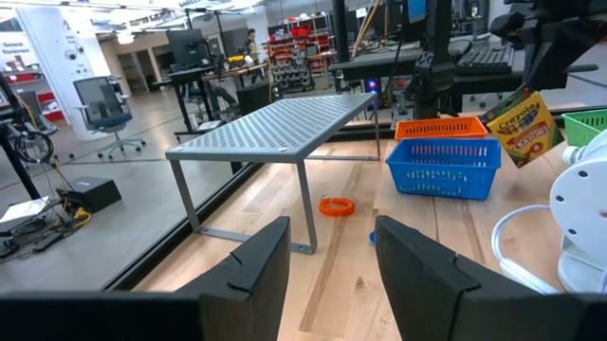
| L/R of the grey perforated stand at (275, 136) w.r.t. gripper | left |
| end effector to the grey perforated stand axial (inches) | 12.0 |
